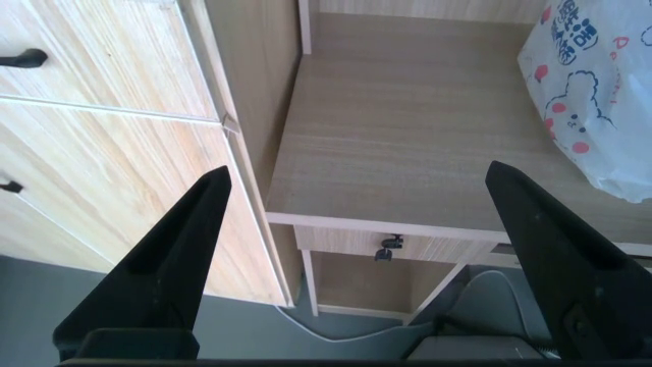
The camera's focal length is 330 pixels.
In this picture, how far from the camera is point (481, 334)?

97.1 cm.

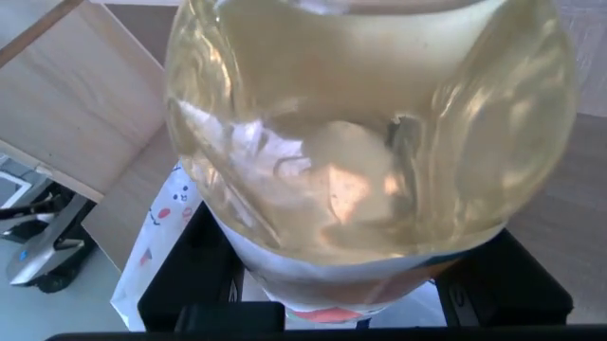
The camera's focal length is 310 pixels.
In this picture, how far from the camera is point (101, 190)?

62.0 cm.

